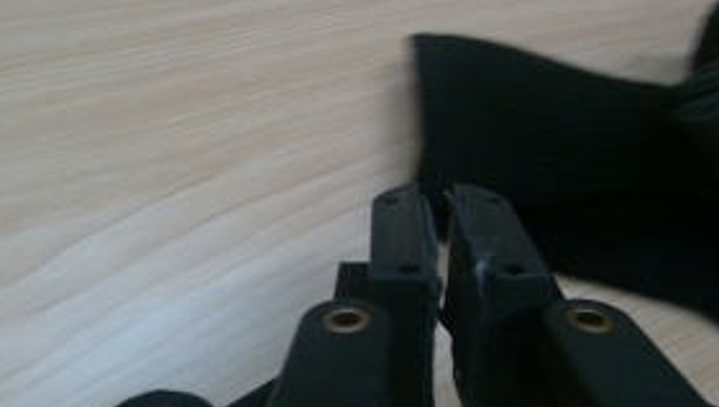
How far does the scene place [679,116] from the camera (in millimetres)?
142

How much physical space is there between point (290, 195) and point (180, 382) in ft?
0.198

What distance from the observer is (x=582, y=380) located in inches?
2.36

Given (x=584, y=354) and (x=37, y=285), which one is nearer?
(x=584, y=354)

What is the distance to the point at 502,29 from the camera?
211 millimetres

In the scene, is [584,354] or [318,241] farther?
[318,241]

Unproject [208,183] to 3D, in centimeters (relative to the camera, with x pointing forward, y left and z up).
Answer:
(16.9, 4.5, 0.6)

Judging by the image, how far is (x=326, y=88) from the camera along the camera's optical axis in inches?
7.54

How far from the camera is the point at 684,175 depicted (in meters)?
0.160

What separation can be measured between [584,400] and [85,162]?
159 mm

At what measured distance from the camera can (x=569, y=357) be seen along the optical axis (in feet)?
0.208

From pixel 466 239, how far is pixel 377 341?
0.080 feet

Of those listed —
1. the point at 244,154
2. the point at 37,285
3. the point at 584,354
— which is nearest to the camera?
the point at 584,354

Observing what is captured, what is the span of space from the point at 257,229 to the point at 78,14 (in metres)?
0.113

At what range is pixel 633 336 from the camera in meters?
0.066

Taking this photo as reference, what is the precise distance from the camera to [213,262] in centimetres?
15.5

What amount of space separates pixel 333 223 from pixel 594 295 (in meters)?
0.077

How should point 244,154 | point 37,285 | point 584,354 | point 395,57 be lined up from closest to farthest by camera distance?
point 584,354
point 37,285
point 244,154
point 395,57

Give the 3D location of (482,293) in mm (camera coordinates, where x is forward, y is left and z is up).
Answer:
(75, -17, -12)

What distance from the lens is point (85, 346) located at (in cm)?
14.2

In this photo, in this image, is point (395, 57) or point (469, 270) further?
point (395, 57)

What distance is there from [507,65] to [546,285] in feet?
0.396

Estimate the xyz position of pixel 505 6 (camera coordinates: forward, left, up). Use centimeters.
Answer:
(21.9, -5.8, 7.8)
